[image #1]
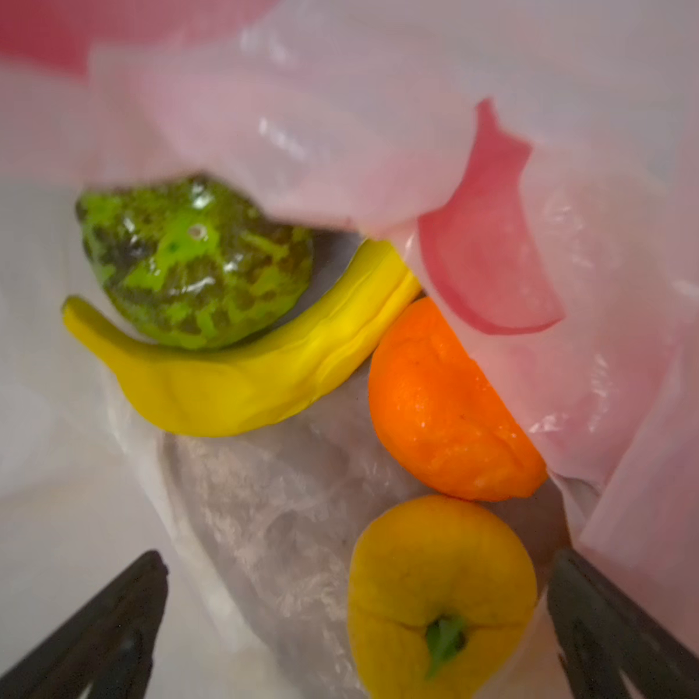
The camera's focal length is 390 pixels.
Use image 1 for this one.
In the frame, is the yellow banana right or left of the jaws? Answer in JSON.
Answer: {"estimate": "left"}
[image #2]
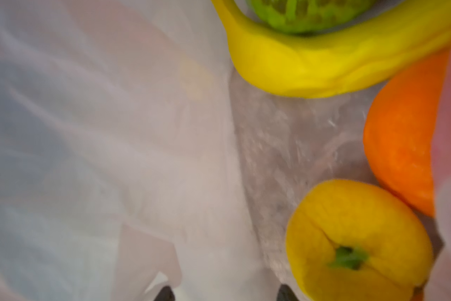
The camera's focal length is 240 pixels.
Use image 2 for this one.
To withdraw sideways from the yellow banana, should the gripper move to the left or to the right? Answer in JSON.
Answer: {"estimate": "left"}
